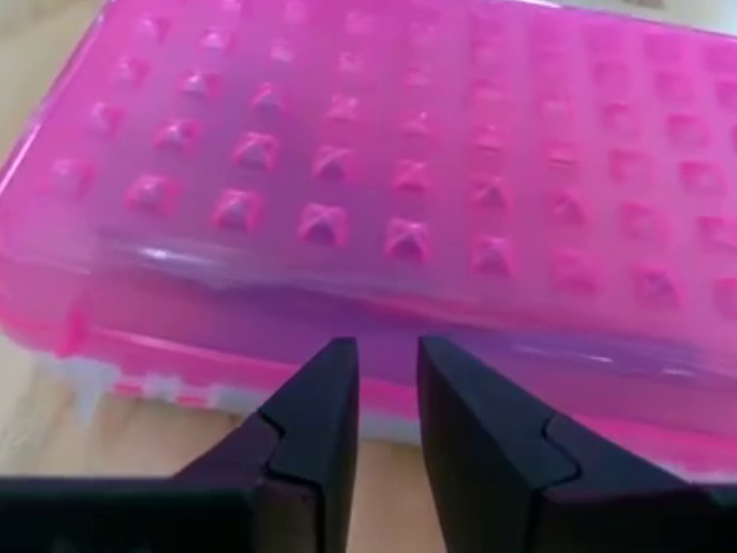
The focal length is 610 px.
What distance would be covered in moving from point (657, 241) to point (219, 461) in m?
0.104

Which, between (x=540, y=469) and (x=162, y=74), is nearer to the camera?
(x=540, y=469)

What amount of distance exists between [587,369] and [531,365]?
0.034 ft

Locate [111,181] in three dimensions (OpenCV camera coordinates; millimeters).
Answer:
(-50, -19, 116)

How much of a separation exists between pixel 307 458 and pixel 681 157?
0.124 m

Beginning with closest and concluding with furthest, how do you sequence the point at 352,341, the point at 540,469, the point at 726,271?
the point at 540,469 → the point at 352,341 → the point at 726,271

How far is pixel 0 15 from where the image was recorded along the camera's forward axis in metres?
0.241

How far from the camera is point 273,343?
0.379ft

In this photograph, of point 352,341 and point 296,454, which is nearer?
point 296,454

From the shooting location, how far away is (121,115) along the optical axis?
0.126 meters

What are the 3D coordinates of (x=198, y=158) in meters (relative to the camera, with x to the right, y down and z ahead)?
(-0.035, -0.024, 0.123)

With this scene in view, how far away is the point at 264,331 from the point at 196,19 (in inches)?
3.40

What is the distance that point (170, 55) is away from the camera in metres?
0.140

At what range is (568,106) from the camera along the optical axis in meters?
0.151

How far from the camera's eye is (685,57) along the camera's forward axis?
170 millimetres

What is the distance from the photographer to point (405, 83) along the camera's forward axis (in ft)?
0.480

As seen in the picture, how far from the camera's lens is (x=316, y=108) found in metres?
0.137

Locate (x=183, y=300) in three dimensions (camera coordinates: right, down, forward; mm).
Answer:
(-34, 4, 111)

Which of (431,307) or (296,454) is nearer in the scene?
(296,454)

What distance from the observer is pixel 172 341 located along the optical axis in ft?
0.379

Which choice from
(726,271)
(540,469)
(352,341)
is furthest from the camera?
(726,271)

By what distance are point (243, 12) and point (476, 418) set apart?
12.5 cm

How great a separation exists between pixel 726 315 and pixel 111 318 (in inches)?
4.66
